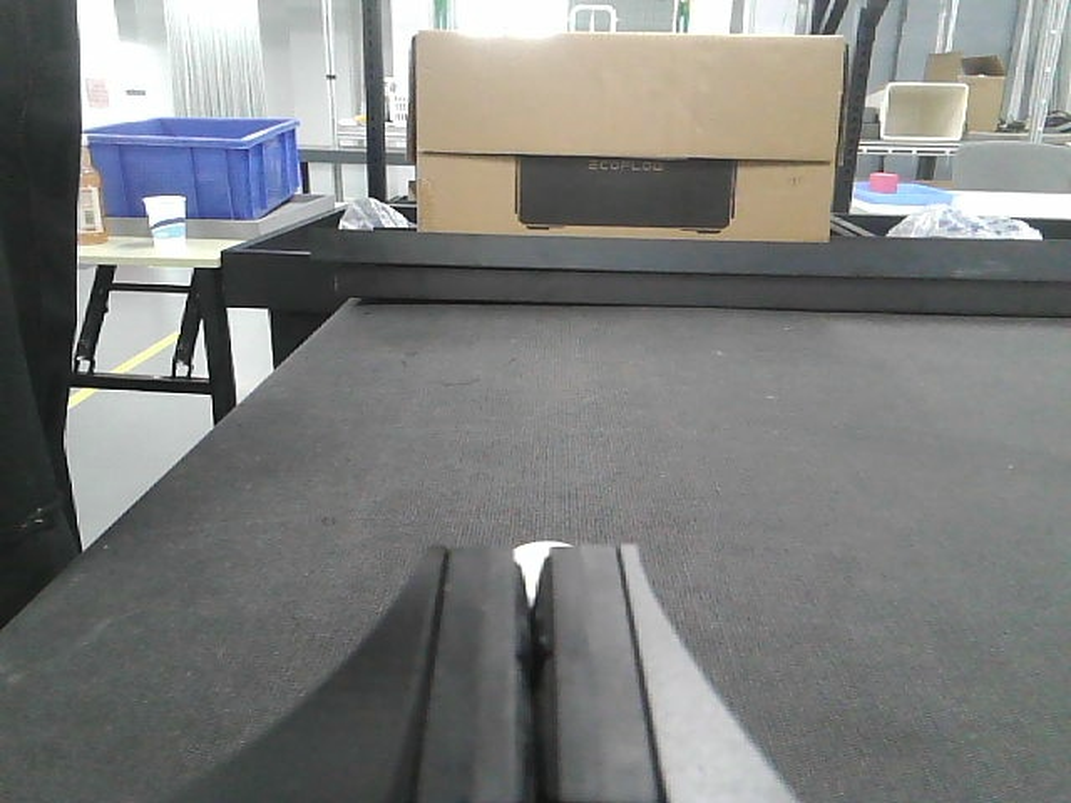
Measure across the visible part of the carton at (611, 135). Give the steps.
Actual span ≈ 47.1 cm
Edge pixels: (411, 131), (837, 140)
Apparent span = √((837 - 411)² + (140 - 131)²) = 426 px
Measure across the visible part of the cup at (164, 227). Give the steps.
Actual span ≈ 9.0 cm
Edge pixels: (164, 196), (164, 248)
Apparent span = 248 - 196 = 52 px
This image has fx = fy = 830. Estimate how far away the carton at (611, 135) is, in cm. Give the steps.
Depth = focal length · actual span / apparent span = 830 · 47.1 / 426 = 91.8 cm
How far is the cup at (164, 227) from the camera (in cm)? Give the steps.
Depth = focal length · actual span / apparent span = 830 · 9.0 / 52 = 143.7 cm
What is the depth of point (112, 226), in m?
1.508
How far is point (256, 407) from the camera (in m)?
0.653
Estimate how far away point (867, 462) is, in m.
0.548
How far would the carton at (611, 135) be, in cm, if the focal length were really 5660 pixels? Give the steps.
Depth = focal length · actual span / apparent span = 5660 · 47.1 / 426 = 625.8 cm
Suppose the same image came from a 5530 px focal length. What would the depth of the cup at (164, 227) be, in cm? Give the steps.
Depth = focal length · actual span / apparent span = 5530 · 9.0 / 52 = 957.1 cm
